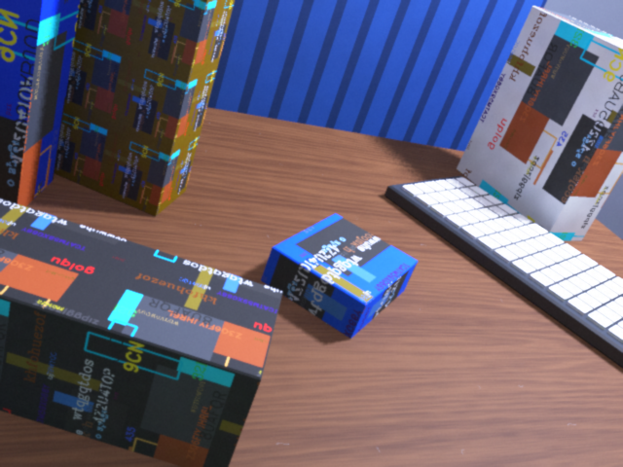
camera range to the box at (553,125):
689 mm
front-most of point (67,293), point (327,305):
Point (67,293)
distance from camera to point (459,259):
597 mm
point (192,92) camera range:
462 mm
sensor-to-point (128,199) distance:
494 mm
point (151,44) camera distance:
440 mm
